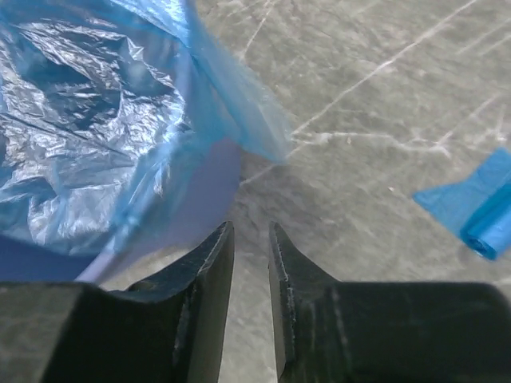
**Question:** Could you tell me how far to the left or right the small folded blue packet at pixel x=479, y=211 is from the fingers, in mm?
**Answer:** 258 millimetres right.

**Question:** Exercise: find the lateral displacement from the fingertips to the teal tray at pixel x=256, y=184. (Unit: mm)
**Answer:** The camera can't see the teal tray from here.

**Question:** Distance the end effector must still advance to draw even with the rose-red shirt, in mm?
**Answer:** I don't see the rose-red shirt anywhere in the frame.

